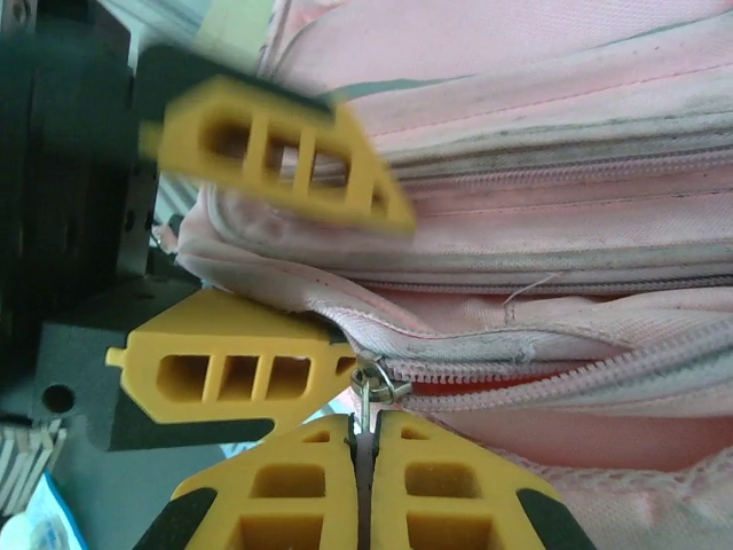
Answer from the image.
(1) Depth of the surface at (22,246) from the viewer?
[1] 3.3in [2] 1.1in [3] 5.9in [4] 1.9in
Solution: 1
(2) Let me know the depth of the surface at (83,135).
[1] 1.8in [2] 1.0in [3] 3.2in [4] 5.9in
Solution: 3
(3) Please report the distance between the lens and the surface at (314,460).
[1] 5.1in [2] 2.8in
Solution: 2
(4) Could you estimate how far the surface at (503,340) is from the camera?
[1] 2.3in [2] 0.7in [3] 1.3in [4] 4.0in
Solution: 4
(5) Tell me how far into the scene the surface at (164,54) sits, measured from the camera.
[1] 1.8in [2] 5.9in [3] 1.0in [4] 3.3in
Solution: 4
(6) What is the Euclidean distance between the surface at (314,460) and the surface at (503,340)?
[1] 3.1in [2] 4.8in [3] 1.3in [4] 2.1in
Solution: 4
(7) For this image, determine the depth of the surface at (219,394).
[1] 3.8in [2] 6.0in [3] 9.4in
Solution: 1
